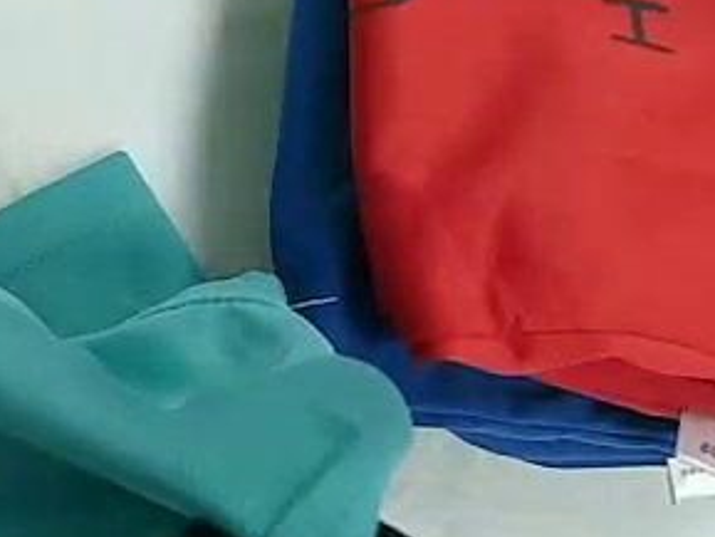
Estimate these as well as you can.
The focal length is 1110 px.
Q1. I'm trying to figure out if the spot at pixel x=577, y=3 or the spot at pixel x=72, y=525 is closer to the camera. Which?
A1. the spot at pixel x=72, y=525

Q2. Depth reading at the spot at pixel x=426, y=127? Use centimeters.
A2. 24.4 cm

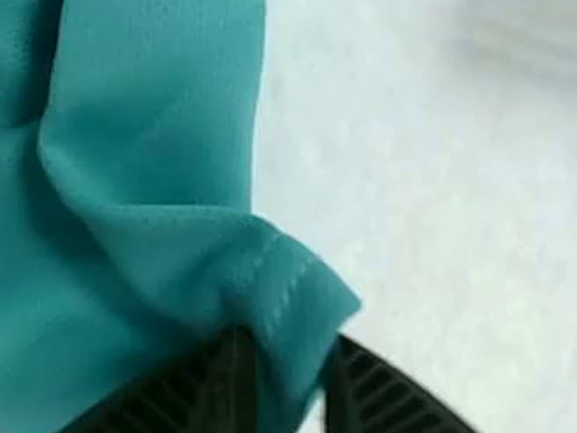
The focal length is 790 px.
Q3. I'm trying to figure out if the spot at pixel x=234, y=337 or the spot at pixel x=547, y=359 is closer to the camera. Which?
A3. the spot at pixel x=234, y=337

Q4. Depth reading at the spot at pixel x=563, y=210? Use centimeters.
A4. 18.9 cm

